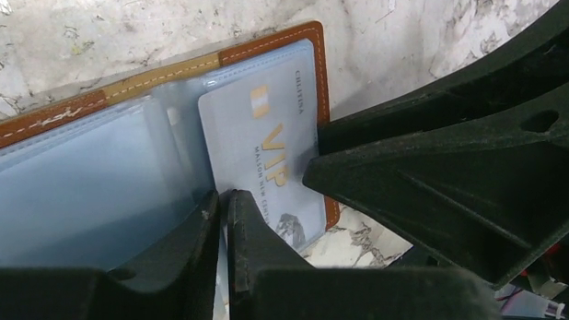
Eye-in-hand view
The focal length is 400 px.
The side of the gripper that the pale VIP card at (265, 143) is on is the right.
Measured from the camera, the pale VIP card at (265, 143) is 6 in away.
